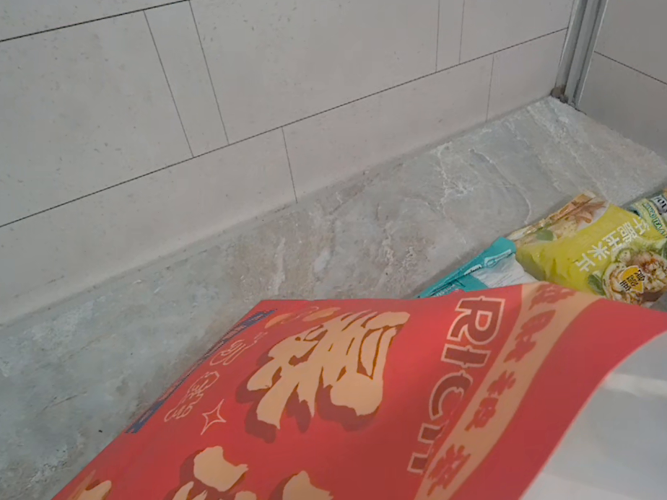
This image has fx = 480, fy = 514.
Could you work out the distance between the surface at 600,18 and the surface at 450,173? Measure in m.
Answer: 0.346 m
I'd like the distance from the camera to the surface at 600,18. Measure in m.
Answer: 0.673 m
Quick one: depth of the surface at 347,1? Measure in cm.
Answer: 51.2 cm
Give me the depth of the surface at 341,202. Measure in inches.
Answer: 21.5 in
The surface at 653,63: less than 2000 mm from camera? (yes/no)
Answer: yes
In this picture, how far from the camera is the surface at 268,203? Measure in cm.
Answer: 57.5 cm
